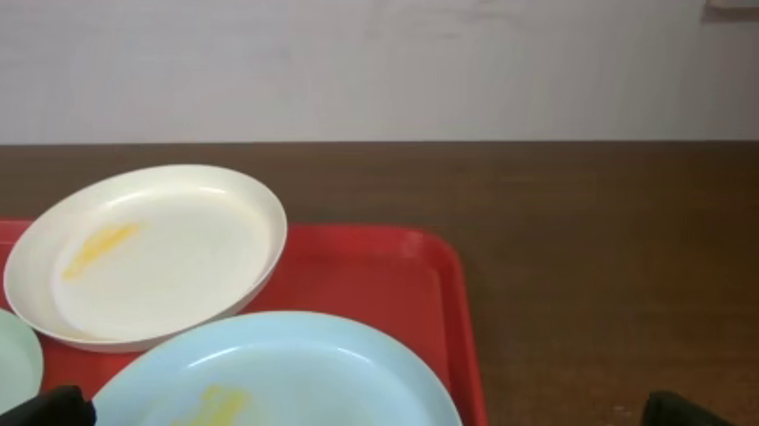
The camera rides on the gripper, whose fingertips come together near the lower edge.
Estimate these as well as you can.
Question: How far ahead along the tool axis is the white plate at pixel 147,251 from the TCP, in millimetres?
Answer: 289 millimetres.

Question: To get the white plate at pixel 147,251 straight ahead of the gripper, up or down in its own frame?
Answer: Down.

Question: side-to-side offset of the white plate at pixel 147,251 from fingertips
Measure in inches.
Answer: 6.1 inches to the left.

